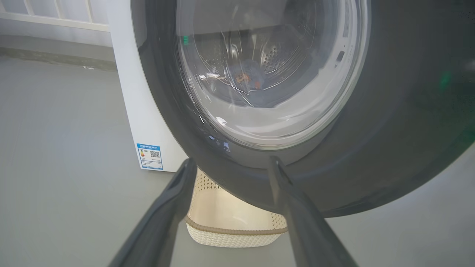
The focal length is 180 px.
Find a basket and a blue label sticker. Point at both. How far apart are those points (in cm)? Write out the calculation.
Basket: pixel (228, 223), depth ≈ 50.5 cm
Blue label sticker: pixel (149, 151), depth ≈ 52.3 cm
Offset in the image plane ≈ 30.5 cm
Depth offset = 52.3 − 50.5 = 1.8 cm
Straight-line distance = √(offset in the image plane² + depth offset²) = √(30.5² + 1.8²) = 30.6 cm
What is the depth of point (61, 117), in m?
0.713
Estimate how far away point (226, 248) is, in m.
0.451
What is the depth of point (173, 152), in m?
0.526
